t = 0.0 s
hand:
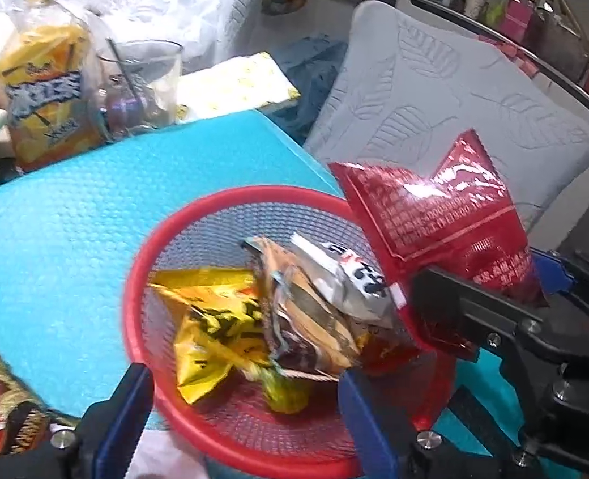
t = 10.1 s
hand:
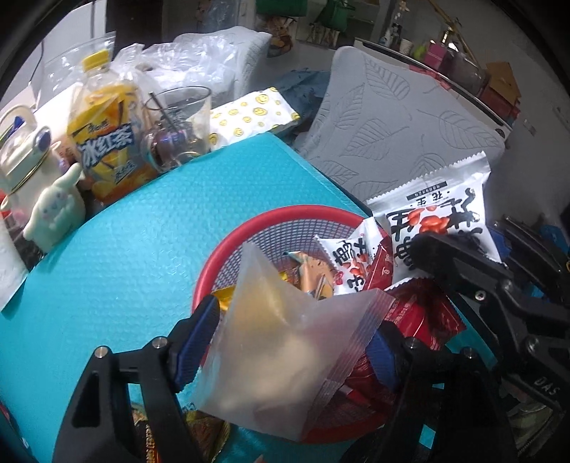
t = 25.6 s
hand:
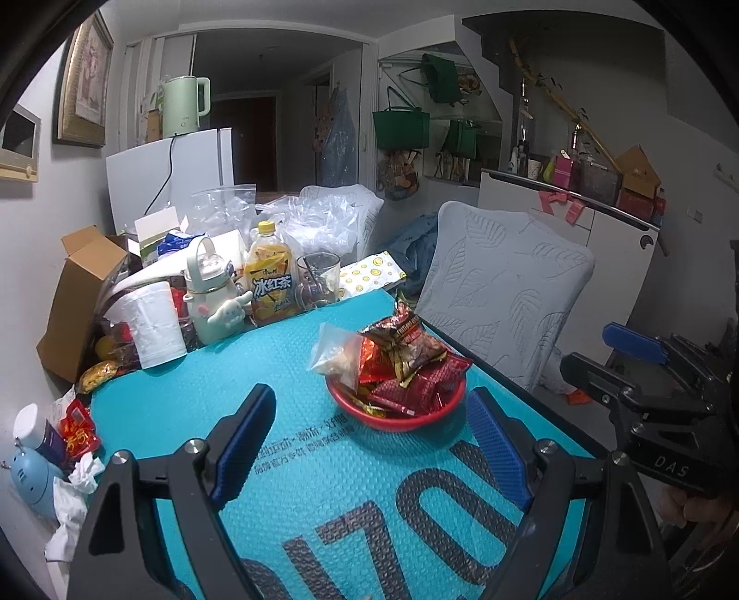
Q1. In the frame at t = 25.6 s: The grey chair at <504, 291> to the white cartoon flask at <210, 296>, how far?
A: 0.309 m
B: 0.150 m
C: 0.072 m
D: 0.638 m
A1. D

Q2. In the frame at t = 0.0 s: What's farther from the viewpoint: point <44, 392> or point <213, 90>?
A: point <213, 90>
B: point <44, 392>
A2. A

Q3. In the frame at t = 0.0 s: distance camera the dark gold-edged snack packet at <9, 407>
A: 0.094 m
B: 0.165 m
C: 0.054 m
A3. A

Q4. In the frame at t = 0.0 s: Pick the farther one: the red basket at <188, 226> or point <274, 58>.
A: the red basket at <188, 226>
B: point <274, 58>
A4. B

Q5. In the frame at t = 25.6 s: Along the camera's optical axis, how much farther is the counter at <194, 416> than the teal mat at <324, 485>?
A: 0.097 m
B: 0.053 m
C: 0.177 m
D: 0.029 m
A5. B

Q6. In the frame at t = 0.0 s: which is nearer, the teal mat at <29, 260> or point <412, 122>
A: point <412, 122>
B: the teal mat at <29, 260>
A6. B

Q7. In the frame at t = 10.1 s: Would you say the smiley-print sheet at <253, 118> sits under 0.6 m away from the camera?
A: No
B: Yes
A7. B

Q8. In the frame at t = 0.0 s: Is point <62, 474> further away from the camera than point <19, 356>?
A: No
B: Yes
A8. A

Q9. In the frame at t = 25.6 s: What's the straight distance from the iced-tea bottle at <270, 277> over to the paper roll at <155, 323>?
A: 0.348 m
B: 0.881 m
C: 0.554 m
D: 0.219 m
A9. D

